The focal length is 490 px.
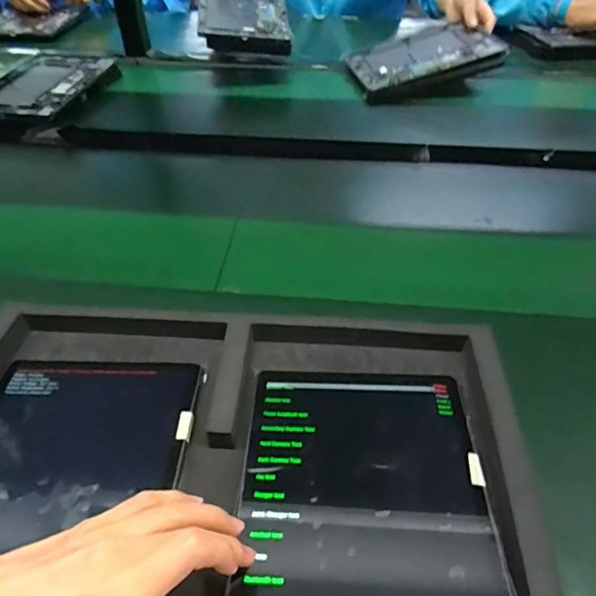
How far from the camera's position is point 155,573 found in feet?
0.715

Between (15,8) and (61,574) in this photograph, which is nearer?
(61,574)

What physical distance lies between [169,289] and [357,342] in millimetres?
203

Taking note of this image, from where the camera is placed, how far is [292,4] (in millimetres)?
1252

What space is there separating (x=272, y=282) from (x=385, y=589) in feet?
1.026

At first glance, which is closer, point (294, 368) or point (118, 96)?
point (294, 368)

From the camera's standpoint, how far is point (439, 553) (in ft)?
0.997

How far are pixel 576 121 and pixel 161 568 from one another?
89.4 cm

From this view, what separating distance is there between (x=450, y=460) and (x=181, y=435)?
19.7cm

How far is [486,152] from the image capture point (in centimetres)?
70.7

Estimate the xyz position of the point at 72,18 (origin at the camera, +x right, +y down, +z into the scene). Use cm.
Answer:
(-52.2, -64.6, 113.8)

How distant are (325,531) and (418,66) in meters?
0.812

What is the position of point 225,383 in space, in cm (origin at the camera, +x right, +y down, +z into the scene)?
(-5.7, 6.7, 38.5)

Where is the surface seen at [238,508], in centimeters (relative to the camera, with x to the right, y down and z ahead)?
(-4.0, 14.0, 32.7)

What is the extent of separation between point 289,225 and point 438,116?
44.2cm

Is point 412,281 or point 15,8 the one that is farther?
point 15,8

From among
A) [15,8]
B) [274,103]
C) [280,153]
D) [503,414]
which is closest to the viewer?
[503,414]

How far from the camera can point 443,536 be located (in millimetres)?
311

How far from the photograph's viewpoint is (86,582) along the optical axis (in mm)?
215

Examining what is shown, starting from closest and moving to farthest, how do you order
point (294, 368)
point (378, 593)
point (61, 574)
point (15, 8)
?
point (61, 574), point (378, 593), point (294, 368), point (15, 8)

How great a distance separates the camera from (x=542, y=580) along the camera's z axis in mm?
293

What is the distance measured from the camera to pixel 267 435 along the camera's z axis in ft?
1.220

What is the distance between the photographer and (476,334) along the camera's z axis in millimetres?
418
